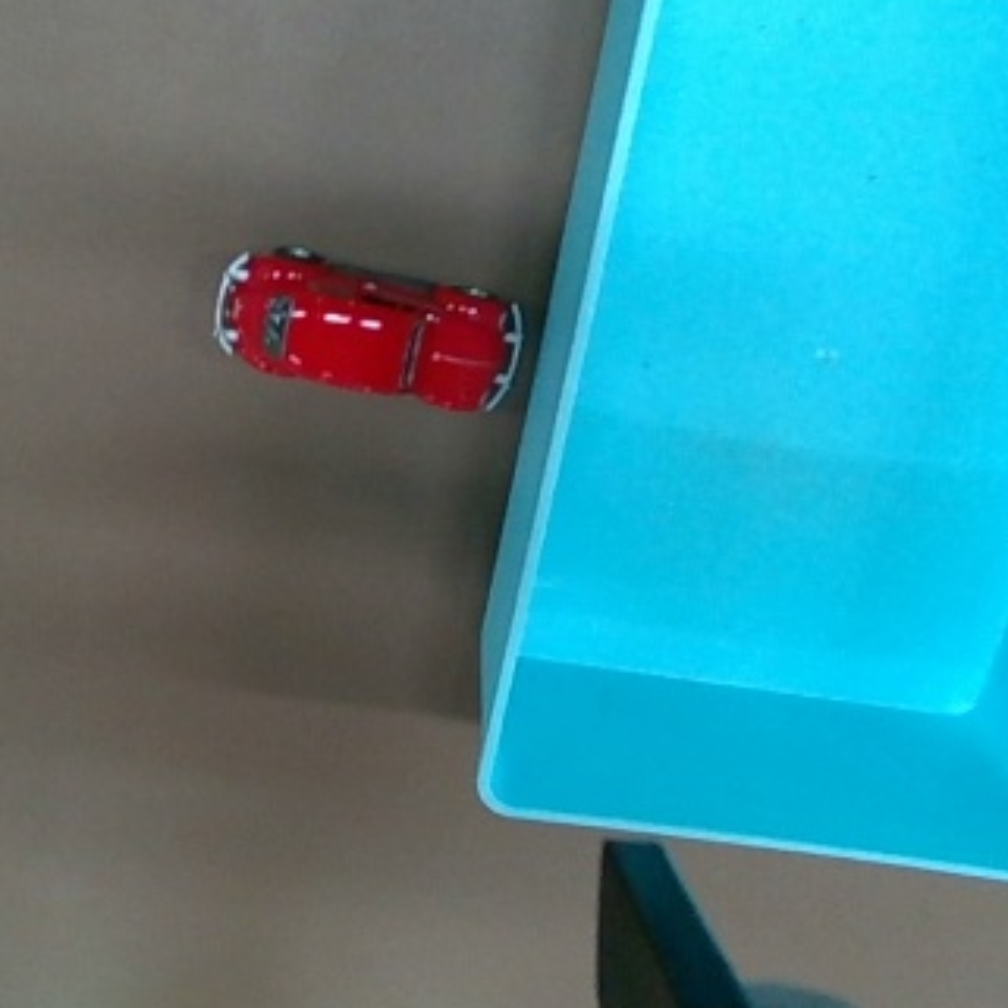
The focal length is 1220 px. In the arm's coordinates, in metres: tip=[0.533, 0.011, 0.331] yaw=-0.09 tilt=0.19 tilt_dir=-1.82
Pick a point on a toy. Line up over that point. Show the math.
Toy: at (309, 315)
Spot straight below the gripper: (318, 352)
Error right in the image ≈ -0.003 m
Error up in the image ≈ 0.014 m
Image right, in the arm's axes = (cos(yaw), sin(yaw)) = (cos(-0.09), sin(-0.09)) = (0.996, -0.090)
Image up, in the arm's axes = (-sin(yaw), cos(yaw)) = (0.090, 0.996)
Move = error right × image right + error up × image up = -0.003 × (0.996, -0.090) + 0.014 × (0.090, 0.996) = (-0.002, 0.014) m
New position = tip + move = (0.533, 0.011) + (-0.002, 0.014) = (0.531, 0.025) m
Distance to move = √((-0.002)² + 0.014²) = 0.014 m
Lined up to begin with (within 0.02 m)? 0.014 < 0.02, so yes
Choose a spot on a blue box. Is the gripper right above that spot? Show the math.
Blue box: at (924, 438)
Spot straight below the gripper: (318, 352)
Error right in the image ≈ 0.242 m
Error up in the image ≈ -0.046 m
Image right, in the arm's axes = (cos(yaw), sin(yaw)) = (cos(-0.09), sin(-0.09)) = (0.996, -0.090)
Image up, in the arm's axes = (-sin(yaw), cos(yaw)) = (0.090, 0.996)
Move = error right × image right + error up × image up = 0.242 × (0.996, -0.090) + (-0.046) × (0.090, 0.996) = (0.237, -0.068) m
New position = tip + move = (0.533, 0.011) + (0.237, -0.068) = (0.770, -0.057) m
Distance to move = √(0.237² + (-0.068)²) = 0.247 m
Lined up (within 0.02 m)? 0.247 ≥ 0.02, so no
